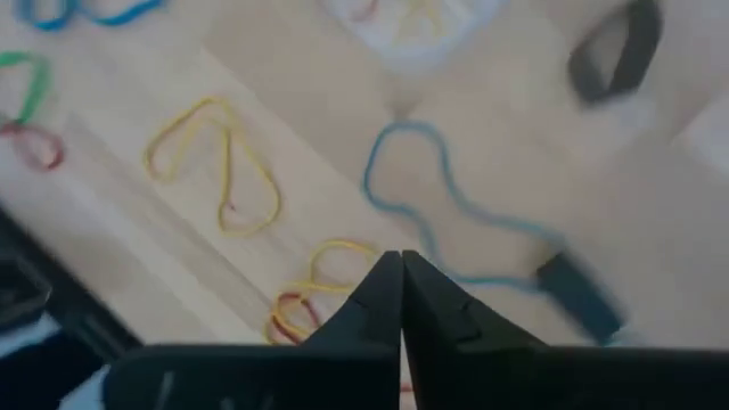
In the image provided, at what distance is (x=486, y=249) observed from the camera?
22.0cm

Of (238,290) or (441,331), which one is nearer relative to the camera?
(441,331)

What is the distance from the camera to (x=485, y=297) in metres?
0.22

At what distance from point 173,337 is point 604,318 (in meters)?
0.28

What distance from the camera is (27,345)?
273 millimetres

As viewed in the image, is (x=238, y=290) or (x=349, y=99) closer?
(x=349, y=99)

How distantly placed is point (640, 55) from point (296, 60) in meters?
0.19

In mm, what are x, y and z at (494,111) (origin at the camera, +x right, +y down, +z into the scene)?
(74, -53, 210)

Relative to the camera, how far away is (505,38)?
20.4 centimetres

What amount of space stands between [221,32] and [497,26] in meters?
0.16

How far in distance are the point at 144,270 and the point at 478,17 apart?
0.884 feet

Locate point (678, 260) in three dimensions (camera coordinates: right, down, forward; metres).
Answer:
(0.176, 0.032, 0.205)

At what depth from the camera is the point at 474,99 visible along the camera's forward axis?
8.28 inches

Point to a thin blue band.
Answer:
[392,181]

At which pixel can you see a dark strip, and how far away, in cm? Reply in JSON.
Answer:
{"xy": [581, 297], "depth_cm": 21.5}

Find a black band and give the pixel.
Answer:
(616, 51)

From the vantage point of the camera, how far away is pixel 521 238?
0.22 metres

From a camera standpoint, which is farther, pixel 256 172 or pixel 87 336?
pixel 87 336

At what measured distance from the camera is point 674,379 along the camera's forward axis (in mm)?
34

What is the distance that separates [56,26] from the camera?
242 millimetres
